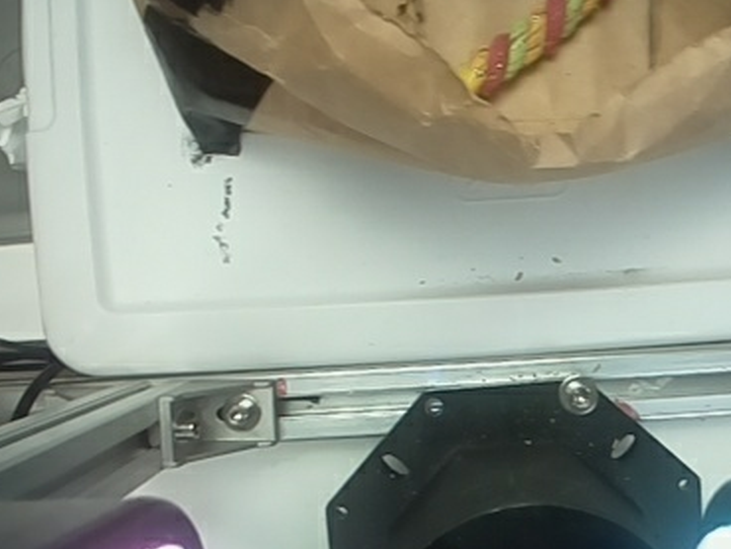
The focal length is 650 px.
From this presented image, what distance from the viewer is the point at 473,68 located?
270 millimetres

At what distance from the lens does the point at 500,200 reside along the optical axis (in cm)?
27.4

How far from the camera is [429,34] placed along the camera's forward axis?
27.9 centimetres

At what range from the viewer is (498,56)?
0.27 m

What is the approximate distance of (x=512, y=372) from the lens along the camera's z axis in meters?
0.27

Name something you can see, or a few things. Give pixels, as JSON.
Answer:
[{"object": "rope", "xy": [571, 4]}]

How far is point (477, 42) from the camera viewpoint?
276 millimetres

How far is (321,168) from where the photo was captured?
285 millimetres
